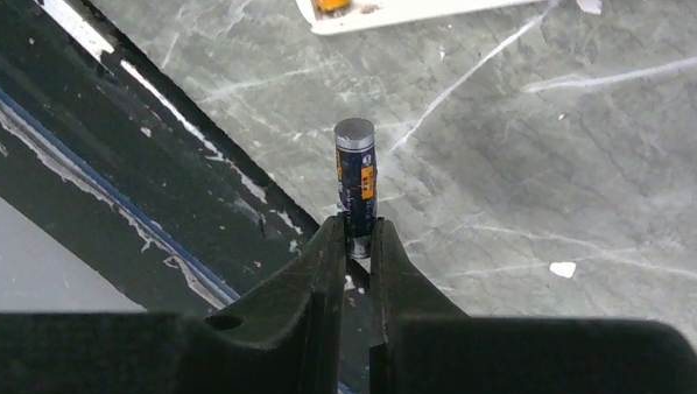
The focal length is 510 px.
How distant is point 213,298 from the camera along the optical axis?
0.851ft

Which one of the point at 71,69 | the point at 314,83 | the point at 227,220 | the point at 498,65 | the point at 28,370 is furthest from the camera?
the point at 227,220

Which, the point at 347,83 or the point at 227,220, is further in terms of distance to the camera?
the point at 227,220

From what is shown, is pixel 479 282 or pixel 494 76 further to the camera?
pixel 479 282

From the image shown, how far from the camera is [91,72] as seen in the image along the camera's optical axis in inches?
8.02

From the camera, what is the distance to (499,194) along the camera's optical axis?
0.19 metres

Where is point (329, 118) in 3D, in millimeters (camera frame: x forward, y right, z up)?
(188, -7, 29)

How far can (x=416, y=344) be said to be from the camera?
33 mm

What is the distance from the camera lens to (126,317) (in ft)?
0.12

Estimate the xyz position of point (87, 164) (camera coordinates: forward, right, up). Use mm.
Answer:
(232, -116, 15)

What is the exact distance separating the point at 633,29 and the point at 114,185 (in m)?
0.22

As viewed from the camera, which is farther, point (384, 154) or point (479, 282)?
point (479, 282)

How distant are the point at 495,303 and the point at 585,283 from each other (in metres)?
0.04

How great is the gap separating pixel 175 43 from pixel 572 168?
0.15 m

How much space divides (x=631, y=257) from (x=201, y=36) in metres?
0.18

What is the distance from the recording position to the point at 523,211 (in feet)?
0.63

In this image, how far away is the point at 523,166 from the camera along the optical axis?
7.04 inches

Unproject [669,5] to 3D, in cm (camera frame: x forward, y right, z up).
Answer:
(13.6, 9.3, 5.5)

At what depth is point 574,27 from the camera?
0.15 m

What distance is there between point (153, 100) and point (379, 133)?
9.2cm

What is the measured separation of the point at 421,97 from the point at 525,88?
3.5 cm

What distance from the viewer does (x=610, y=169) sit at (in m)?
0.17

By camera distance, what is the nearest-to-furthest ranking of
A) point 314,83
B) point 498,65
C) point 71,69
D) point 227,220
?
1. point 498,65
2. point 314,83
3. point 71,69
4. point 227,220
